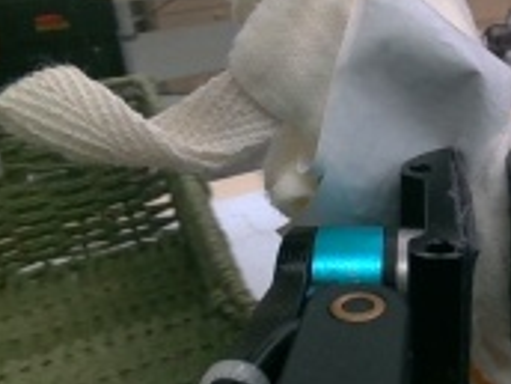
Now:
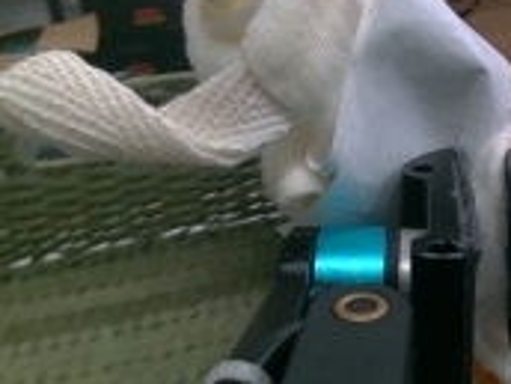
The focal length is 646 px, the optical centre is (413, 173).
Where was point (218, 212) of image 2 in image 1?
[82, 242]
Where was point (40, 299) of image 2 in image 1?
out of view
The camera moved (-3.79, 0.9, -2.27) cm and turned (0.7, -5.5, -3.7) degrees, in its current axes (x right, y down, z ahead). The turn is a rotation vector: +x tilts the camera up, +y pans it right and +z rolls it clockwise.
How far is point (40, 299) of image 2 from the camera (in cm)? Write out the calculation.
In image 1: out of view, so can't triangulate
Depth: about 38.9 cm
